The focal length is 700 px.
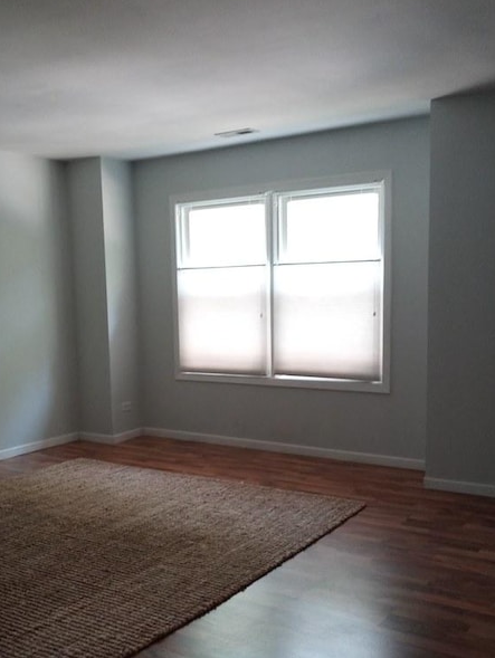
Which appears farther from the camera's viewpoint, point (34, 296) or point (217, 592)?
point (34, 296)

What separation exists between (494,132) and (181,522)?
3094 millimetres

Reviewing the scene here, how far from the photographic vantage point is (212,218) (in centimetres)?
629

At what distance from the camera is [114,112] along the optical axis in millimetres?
4693

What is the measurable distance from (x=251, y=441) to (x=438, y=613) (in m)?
3.29

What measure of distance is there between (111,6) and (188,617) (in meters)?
2.57

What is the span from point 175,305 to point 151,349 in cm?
54

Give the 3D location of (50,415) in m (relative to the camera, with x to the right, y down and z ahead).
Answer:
(-1.81, 0.79, 6.30)

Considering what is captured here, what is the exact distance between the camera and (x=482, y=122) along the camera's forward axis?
457cm

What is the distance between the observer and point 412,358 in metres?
5.36

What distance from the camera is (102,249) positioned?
6327 millimetres

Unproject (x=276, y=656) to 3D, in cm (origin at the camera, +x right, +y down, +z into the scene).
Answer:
(11, 124, 257)

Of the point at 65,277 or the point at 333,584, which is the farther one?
the point at 65,277

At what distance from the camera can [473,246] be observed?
15.2ft

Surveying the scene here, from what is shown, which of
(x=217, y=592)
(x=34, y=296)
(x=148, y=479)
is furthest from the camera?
(x=34, y=296)

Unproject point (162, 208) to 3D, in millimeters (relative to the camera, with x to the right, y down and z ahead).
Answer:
(-789, -1111, 6503)

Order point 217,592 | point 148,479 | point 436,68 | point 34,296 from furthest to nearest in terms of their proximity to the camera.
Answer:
point 34,296, point 148,479, point 436,68, point 217,592

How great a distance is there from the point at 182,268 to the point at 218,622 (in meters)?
4.03

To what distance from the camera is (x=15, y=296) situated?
5.96 meters

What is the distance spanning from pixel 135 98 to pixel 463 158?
6.94 ft

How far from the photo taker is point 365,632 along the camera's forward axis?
2751 millimetres

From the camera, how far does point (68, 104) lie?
444 centimetres
